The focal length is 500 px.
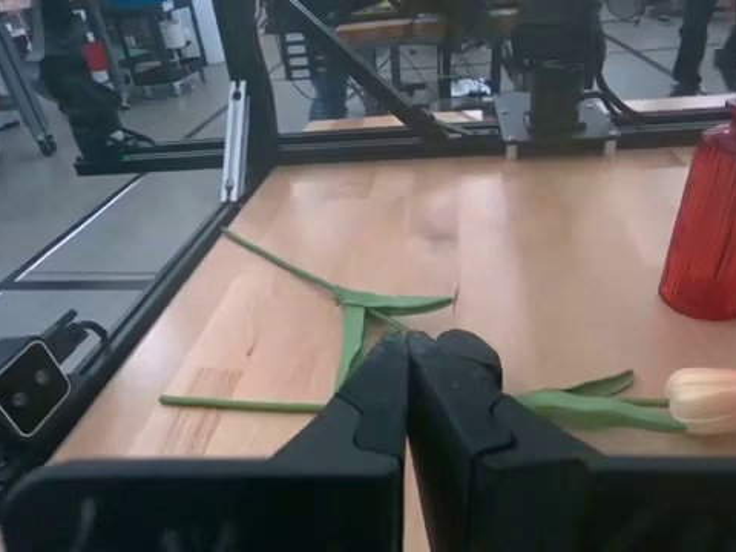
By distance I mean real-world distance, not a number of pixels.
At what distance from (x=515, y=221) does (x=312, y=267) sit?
0.189 metres

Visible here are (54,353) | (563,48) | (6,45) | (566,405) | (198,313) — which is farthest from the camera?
(6,45)

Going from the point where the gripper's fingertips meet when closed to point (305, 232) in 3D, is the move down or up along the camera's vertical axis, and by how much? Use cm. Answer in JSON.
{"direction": "up", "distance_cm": 6.0}

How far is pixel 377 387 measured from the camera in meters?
0.076

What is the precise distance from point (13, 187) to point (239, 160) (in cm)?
323.1

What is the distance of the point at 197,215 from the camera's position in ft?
7.917

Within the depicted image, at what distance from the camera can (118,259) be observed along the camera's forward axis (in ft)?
6.921

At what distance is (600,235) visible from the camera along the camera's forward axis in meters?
0.418

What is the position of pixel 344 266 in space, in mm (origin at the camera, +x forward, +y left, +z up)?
(417, 20, 9)

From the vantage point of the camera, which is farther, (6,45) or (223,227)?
(6,45)

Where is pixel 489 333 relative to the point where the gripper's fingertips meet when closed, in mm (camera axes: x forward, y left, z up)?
(220, -72, -20)

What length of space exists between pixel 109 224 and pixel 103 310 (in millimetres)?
812

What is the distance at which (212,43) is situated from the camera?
15.573 feet

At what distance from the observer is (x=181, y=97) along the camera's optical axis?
4256 mm

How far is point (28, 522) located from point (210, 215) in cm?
51.1

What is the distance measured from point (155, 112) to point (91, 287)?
2500 mm

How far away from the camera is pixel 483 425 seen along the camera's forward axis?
6.5 cm

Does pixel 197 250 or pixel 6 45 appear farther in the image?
pixel 6 45

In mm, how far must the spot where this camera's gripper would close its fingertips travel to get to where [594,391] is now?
212

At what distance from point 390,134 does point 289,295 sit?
31.7 cm

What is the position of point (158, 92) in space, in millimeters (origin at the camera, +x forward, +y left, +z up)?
(4336, 1857, 1626)

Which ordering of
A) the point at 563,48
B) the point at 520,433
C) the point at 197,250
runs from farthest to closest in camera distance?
the point at 563,48 > the point at 197,250 > the point at 520,433

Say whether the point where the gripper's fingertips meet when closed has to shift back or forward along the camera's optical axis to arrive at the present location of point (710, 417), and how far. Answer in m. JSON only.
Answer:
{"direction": "forward", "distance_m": 0.127}

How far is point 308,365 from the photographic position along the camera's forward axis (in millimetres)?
321

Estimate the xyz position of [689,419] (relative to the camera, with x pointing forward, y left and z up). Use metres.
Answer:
(0.240, -0.155, -0.069)

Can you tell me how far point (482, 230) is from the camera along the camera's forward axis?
443 mm

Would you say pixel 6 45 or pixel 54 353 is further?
pixel 6 45
